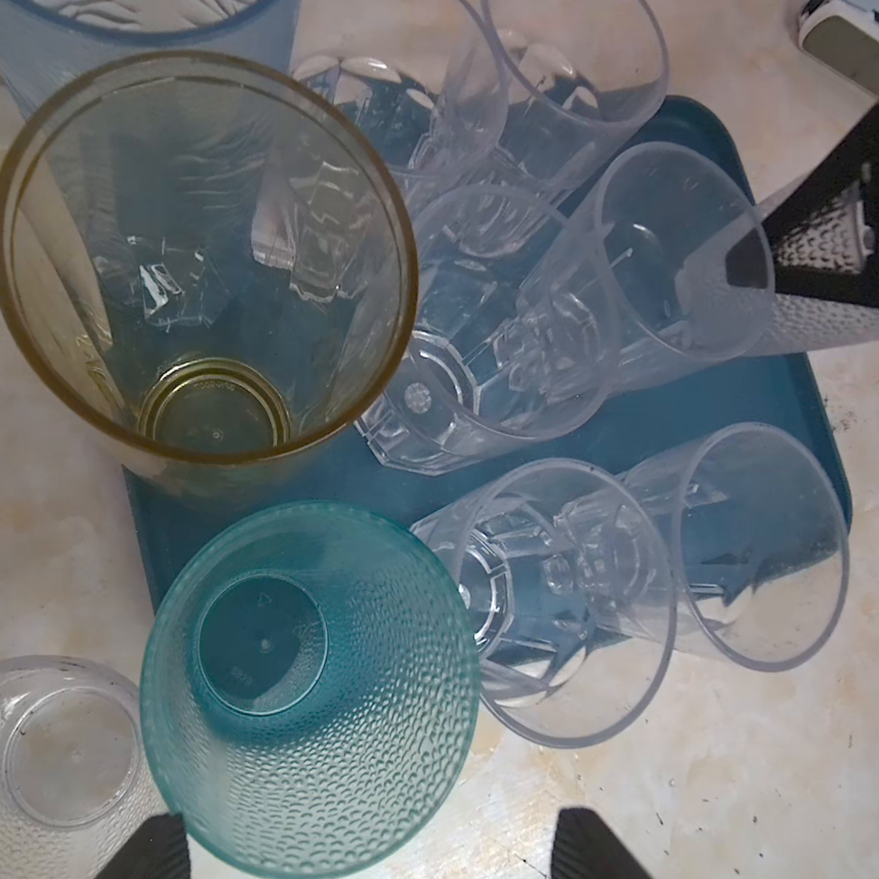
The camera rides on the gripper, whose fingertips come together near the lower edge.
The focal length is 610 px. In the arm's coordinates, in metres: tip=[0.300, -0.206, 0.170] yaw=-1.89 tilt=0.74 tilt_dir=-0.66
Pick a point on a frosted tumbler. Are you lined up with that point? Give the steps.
Frosted tumbler: at (310, 653)
Spot straight below the gripper: (250, 737)
Error right in the picture ≈ 0.023 m
Error up in the picture ≈ 0.029 m
Picture right, in the arm's axes = (cos(yaw), sin(yaw)) = (cos(-1.89), sin(-1.89)) = (-0.314, -0.949)
Picture up, in the arm's axes = (-sin(yaw), cos(yaw)) = (0.949, -0.314)
Move = error right × picture right + error up × picture up = 0.023 × (-0.314, -0.949) + 0.029 × (0.949, -0.314) = (0.020, -0.031) m
Target = tip + move = (0.300, -0.206) + (0.020, -0.031) = (0.320, -0.237) m
Distance to move = √(0.020² + (-0.031)²) = 0.037 m
Lined up (within 0.02 m)? 0.037 ≥ 0.02, so no
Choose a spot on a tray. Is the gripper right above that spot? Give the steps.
Tray: at (749, 390)
Spot straight below the gripper: (250, 737)
Error right in the picture ≈ 0.283 m
Error up in the picture ≈ 0.169 m
Picture right, in the arm's axes = (cos(yaw), sin(yaw)) = (cos(-1.89), sin(-1.89)) = (-0.314, -0.949)
Picture up, in the arm's axes = (-sin(yaw), cos(yaw)) = (0.949, -0.314)
Move = error right × picture right + error up × picture up = 0.283 × (-0.314, -0.949) + 0.169 × (0.949, -0.314) = (0.072, -0.322) m
Target = tip + move = (0.300, -0.206) + (0.072, -0.322) = (0.372, -0.528) m
Distance to move = √(0.072² + (-0.322)²) = 0.330 m
Lined up (within 0.02 m)? 0.330 ≥ 0.02, so no
